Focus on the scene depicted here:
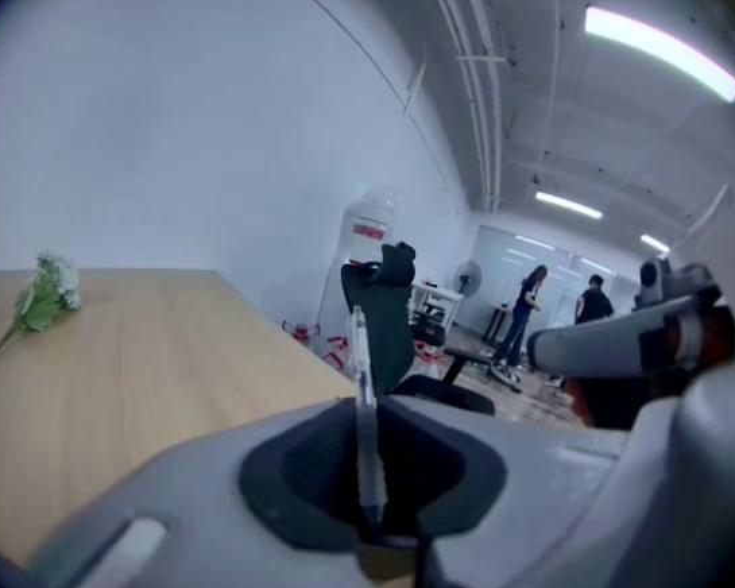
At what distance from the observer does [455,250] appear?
405.7 centimetres

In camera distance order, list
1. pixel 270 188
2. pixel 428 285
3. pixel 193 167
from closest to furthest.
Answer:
pixel 193 167 → pixel 270 188 → pixel 428 285

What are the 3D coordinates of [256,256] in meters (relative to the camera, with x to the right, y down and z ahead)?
(-0.493, -0.169, 0.832)

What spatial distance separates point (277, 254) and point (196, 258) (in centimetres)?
36.7

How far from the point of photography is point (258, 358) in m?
0.320

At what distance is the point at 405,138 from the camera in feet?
4.638

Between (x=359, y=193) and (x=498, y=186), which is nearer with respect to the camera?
(x=359, y=193)

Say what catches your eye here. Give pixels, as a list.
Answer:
- marker (359, 399)

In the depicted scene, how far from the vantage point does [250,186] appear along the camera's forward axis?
0.692 meters

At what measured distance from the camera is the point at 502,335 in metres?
3.988

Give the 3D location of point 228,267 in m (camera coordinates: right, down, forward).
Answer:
(-0.574, -0.112, 0.737)

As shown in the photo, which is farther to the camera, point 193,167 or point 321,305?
point 321,305

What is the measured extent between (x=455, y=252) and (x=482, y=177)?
5.454 ft

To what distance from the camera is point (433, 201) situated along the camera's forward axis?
2.298m

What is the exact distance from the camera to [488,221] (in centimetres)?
424.4

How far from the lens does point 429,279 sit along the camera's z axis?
316.3 centimetres

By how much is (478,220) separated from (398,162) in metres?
3.788

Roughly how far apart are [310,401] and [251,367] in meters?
0.115
